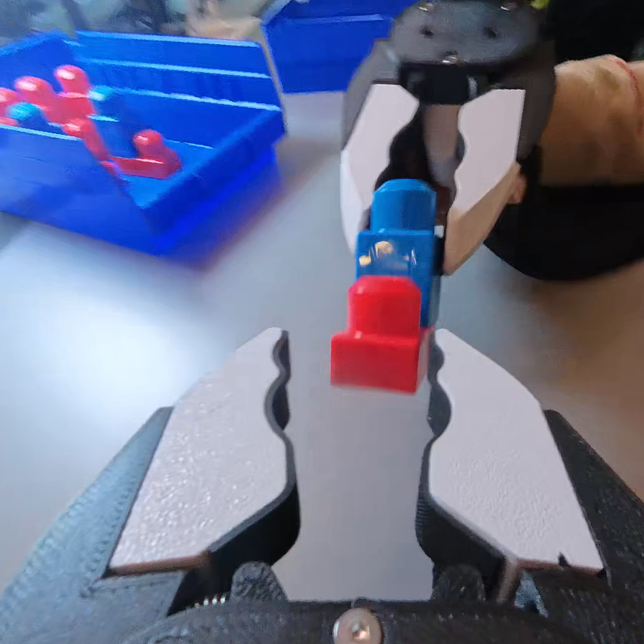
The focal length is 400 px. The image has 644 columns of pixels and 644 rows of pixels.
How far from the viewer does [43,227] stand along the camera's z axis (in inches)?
16.92

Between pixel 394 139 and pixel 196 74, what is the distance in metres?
0.352

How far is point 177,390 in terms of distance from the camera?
264 mm

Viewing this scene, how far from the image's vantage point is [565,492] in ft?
0.217

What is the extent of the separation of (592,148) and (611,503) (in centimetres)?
32.0

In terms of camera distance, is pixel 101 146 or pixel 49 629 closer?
pixel 49 629

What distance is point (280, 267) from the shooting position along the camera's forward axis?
340 mm

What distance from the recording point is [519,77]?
19.0 cm

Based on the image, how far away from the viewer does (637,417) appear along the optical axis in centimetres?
20.3

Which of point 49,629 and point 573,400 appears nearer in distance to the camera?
point 49,629

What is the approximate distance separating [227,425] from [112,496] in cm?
2.4

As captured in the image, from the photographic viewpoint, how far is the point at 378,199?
0.551 ft

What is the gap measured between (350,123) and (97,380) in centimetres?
22.4

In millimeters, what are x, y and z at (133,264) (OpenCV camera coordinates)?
(-159, -46, 368)

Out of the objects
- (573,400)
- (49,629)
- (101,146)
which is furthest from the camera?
(101,146)

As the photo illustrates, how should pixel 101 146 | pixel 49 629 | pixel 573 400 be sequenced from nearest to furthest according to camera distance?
pixel 49 629, pixel 573 400, pixel 101 146

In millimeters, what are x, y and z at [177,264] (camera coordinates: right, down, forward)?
(-120, -46, 360)

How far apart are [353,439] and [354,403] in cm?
2.3

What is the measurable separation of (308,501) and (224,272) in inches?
8.24

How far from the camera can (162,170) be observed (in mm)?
457

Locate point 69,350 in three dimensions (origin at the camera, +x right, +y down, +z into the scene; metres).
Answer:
(-0.177, 0.022, 0.303)

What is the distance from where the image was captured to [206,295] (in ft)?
1.072
